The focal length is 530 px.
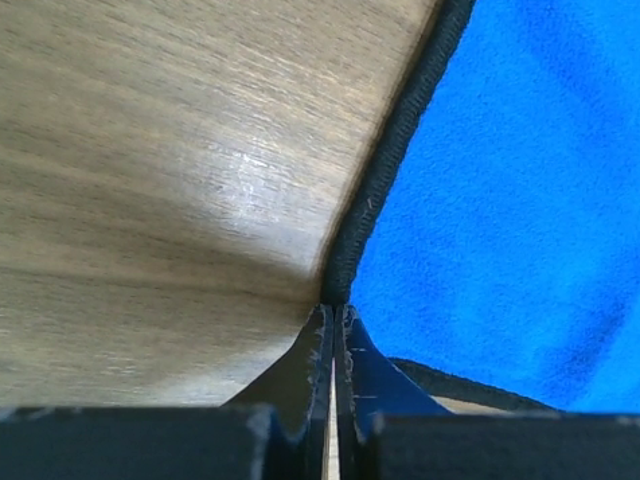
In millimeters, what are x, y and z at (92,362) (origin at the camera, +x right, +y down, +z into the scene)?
(-53, 29, 123)

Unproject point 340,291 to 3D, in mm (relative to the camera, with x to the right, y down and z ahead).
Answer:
(6, 14, 149)

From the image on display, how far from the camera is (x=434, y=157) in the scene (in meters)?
0.15

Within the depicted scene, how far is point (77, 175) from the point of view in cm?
11.0

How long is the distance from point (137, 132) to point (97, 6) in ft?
0.08

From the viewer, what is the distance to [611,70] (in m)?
0.17

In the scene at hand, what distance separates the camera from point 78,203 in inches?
4.40

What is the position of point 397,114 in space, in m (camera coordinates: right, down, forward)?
(0.021, -0.034, 0.142)

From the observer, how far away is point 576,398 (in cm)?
23.2

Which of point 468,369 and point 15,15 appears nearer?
point 15,15

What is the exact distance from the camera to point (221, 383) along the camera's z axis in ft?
0.47

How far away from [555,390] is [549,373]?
0.01 m

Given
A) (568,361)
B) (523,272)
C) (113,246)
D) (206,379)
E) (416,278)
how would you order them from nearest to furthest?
(113,246) → (206,379) → (416,278) → (523,272) → (568,361)

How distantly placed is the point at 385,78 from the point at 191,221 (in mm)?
62

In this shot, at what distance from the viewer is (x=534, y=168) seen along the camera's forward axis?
17.1 centimetres

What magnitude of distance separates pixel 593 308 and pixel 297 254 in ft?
0.47

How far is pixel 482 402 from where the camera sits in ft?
0.65

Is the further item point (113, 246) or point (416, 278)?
point (416, 278)

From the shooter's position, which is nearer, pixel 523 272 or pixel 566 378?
pixel 523 272

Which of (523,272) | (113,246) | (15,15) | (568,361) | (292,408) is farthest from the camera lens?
(568,361)

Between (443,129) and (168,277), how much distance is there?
0.281 feet

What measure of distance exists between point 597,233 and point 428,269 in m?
0.08

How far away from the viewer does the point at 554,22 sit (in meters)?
0.15
